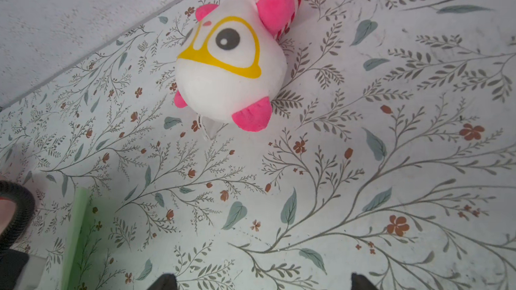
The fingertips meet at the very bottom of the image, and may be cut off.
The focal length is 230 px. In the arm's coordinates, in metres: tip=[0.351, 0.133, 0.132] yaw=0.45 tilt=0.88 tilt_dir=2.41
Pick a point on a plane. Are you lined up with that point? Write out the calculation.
Plane: at (75, 253)
Where the gripper would land if lowered vertically: (317, 263)
Gap right in the image ~ -0.341 m
Gap up in the image ~ 0.004 m
Image right, in the arm's axes = (cos(yaw), sin(yaw)) = (cos(0.45), sin(0.45)) = (0.900, 0.435)
Image up, in the arm's axes = (-sin(yaw), cos(yaw)) = (-0.435, 0.900)
Move = gap right * image right + gap up * image up = -0.341 * (0.900, 0.435) + 0.004 * (-0.435, 0.900) = (-0.309, -0.145) m
New position = tip + move = (0.351, 0.133) + (-0.309, -0.145) = (0.042, -0.012) m
Length of the move = sqrt((-0.309)**2 + (-0.145)**2) = 0.341 m
Lined up (within 0.02 m)? 0.341 >= 0.02, so no
